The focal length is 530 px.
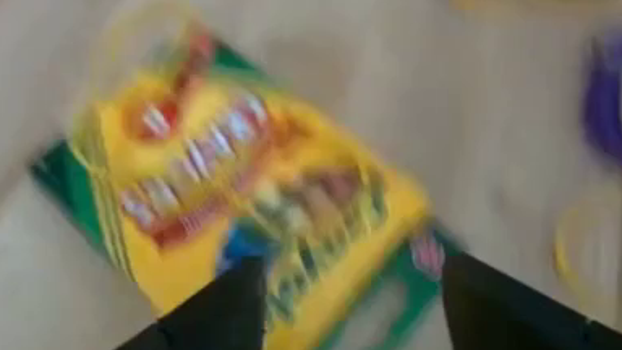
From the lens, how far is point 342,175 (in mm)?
149

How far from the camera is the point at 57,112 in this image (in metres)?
0.175

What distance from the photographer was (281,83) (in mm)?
176

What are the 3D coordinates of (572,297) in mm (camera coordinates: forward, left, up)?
(141, -71, -33)

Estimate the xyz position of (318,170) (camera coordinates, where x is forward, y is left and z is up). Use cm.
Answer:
(15.0, -0.2, 0.1)

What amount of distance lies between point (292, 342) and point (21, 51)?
141mm

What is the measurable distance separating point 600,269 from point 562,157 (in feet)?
0.116

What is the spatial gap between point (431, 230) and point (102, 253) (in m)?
0.095

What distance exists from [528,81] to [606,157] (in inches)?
1.36

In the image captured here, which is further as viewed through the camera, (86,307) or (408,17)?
(408,17)

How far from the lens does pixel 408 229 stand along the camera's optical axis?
14.5cm

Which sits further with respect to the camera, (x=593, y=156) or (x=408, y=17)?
(x=408, y=17)

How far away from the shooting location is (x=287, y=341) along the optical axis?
13.3cm

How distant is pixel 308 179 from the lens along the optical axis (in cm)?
14.8

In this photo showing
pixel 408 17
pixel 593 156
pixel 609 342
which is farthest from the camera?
pixel 408 17

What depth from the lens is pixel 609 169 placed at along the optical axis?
0.516 ft

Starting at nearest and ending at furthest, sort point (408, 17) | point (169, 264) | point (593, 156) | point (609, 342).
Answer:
1. point (609, 342)
2. point (169, 264)
3. point (593, 156)
4. point (408, 17)

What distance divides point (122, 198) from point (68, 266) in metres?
0.026

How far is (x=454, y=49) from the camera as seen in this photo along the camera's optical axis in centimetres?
17.9

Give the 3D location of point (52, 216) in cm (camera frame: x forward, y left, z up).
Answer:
(15.9, 7.8, -1.2)

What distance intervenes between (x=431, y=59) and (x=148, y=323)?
0.398 feet

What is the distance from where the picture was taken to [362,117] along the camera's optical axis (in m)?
0.169
